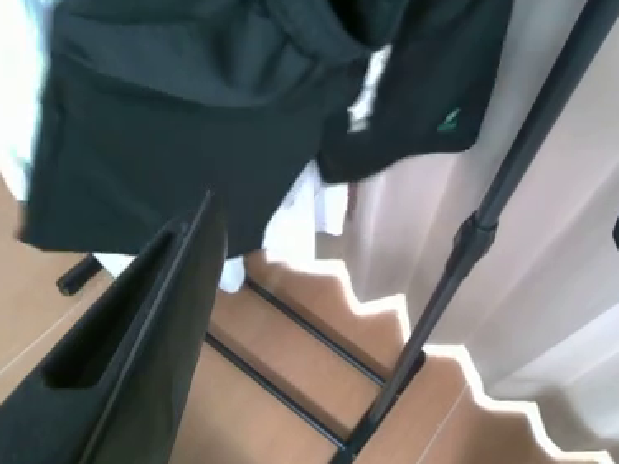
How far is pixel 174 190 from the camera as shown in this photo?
1.675ft

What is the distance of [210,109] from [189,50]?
0.084m

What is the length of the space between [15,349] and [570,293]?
3.692 ft

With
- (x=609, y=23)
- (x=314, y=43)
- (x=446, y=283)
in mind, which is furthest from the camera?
(x=446, y=283)

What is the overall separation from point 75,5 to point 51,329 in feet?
3.500

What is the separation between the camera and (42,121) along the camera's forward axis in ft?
1.456

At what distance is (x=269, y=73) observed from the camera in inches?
15.02

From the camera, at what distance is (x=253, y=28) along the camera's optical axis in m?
0.361

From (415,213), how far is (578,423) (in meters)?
0.555

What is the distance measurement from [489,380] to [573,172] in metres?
0.626

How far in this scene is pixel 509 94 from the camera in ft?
2.088

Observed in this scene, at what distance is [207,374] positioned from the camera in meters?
1.202

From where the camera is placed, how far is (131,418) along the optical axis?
9.5 centimetres

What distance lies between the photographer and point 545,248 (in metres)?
0.829

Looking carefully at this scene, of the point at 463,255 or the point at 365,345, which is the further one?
the point at 365,345

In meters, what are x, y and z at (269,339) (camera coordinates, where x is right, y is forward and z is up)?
(-0.087, 1.248, -0.246)

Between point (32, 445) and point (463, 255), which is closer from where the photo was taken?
point (32, 445)

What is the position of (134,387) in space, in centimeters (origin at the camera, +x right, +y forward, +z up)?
(-3.0, 9.7, -2.7)

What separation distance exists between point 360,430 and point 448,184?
0.561 meters

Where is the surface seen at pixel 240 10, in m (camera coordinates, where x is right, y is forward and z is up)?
(-0.043, 0.355, 0.143)

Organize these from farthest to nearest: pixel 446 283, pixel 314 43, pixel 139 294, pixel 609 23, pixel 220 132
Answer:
pixel 446 283 → pixel 220 132 → pixel 314 43 → pixel 609 23 → pixel 139 294

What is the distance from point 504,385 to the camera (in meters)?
1.092
